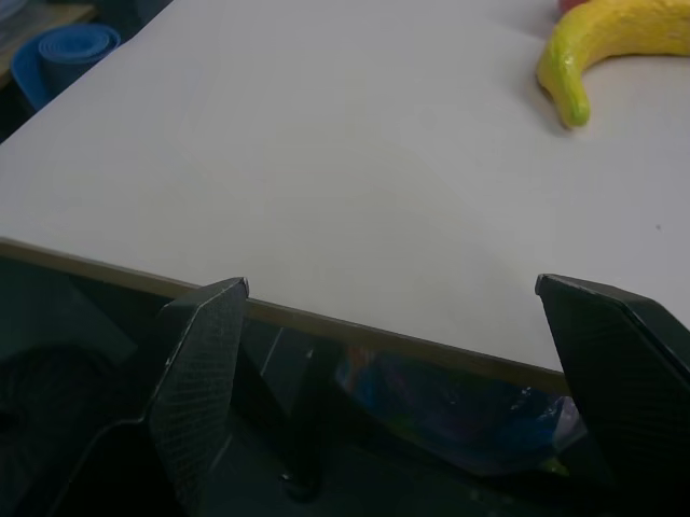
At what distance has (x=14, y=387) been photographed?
2.721 ft

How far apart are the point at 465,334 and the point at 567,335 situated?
0.174ft

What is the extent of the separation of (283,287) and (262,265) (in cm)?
1.4

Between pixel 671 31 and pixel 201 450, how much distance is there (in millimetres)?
290

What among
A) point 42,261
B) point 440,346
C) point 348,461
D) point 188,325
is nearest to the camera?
point 188,325

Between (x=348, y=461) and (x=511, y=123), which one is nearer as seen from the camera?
(x=511, y=123)

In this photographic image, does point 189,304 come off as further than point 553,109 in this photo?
No

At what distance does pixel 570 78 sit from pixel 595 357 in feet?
0.567

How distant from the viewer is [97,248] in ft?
0.607

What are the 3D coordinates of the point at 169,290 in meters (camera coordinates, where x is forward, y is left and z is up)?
(0.172, 0.071, -0.012)

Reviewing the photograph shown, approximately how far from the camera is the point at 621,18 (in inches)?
8.54

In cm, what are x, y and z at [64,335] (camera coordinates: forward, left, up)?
(86.7, 58.0, -15.6)

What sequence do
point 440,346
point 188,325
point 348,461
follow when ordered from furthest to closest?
point 348,461 → point 440,346 → point 188,325

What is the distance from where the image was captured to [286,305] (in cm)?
15.8

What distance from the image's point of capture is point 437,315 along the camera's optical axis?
5.81 inches

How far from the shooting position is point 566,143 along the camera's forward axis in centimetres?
19.7

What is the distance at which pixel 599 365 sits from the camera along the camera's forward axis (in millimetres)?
78

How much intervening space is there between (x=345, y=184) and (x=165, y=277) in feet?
0.283

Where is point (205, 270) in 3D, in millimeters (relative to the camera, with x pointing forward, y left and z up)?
(171, 56, -4)

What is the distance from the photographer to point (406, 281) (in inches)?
6.19

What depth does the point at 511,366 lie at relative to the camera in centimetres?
13.7

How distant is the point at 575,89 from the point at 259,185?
15.5cm

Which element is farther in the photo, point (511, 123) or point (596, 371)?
point (511, 123)
